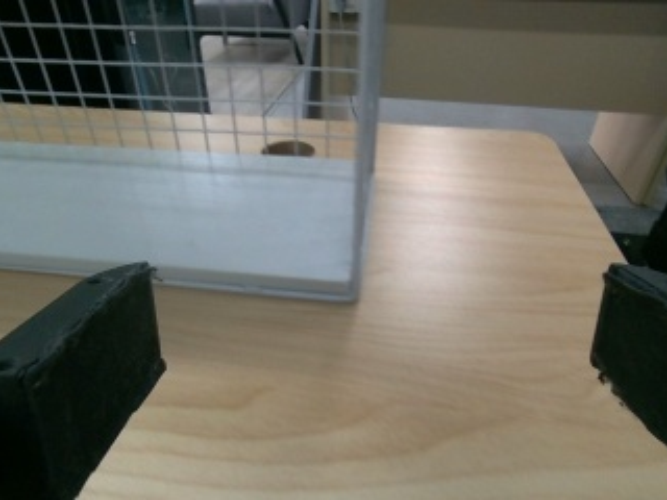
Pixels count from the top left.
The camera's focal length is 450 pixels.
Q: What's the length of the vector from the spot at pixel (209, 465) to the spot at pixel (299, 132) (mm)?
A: 341 millimeters
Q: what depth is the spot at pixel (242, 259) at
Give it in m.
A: 0.26 meters
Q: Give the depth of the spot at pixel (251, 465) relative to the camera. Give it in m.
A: 0.18 meters
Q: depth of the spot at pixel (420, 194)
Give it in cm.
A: 35 centimeters
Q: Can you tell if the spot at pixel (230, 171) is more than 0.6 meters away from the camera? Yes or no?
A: no
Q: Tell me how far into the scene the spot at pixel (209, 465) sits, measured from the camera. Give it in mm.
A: 177 millimeters
